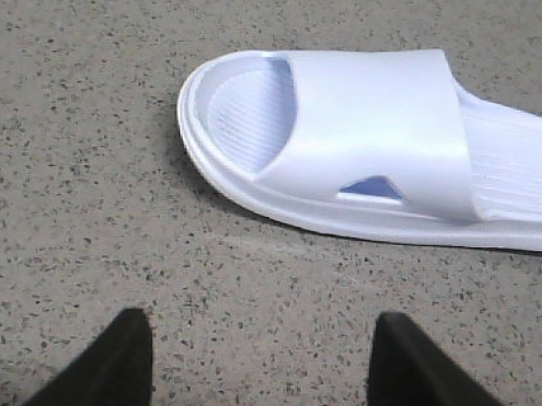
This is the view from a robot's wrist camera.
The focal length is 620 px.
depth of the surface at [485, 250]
12.6 inches
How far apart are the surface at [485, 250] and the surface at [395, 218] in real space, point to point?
2.5 inches
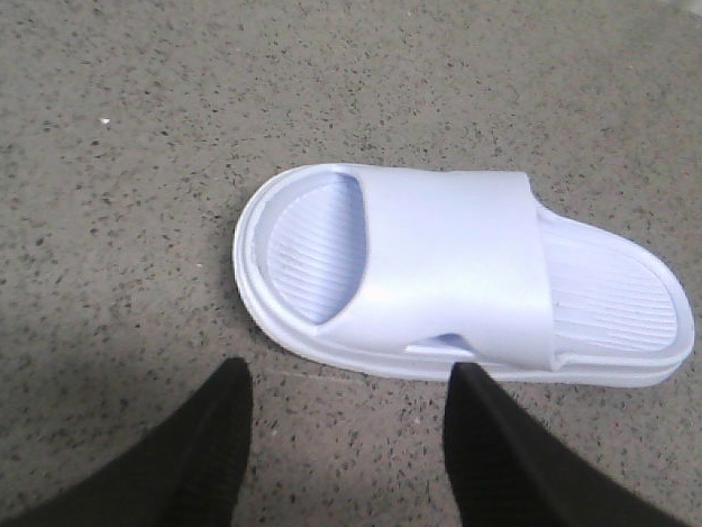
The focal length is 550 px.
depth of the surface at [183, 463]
3.0 inches
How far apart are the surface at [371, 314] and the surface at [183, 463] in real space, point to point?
5.5 inches
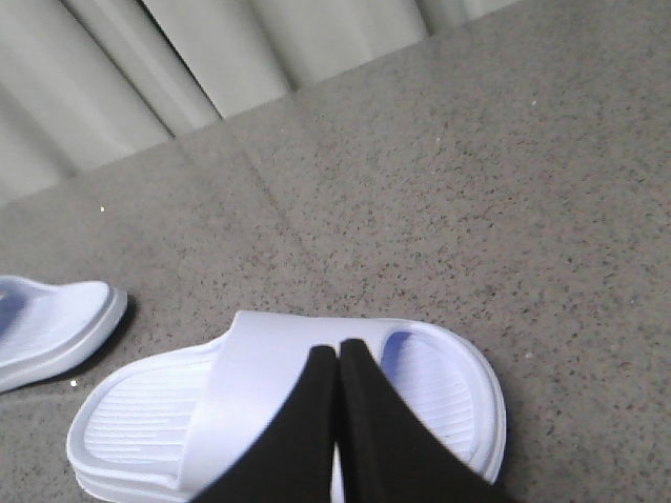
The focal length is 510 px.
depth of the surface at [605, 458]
7.8 inches
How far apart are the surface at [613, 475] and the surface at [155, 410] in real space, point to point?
8.8 inches
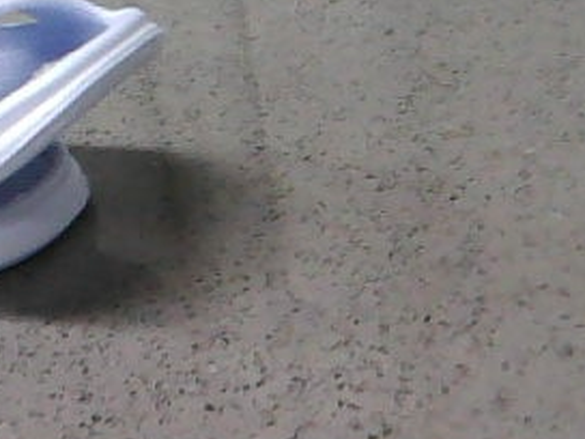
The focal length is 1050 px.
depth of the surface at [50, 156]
13.9 inches
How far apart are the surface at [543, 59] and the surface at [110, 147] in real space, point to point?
6.6 inches
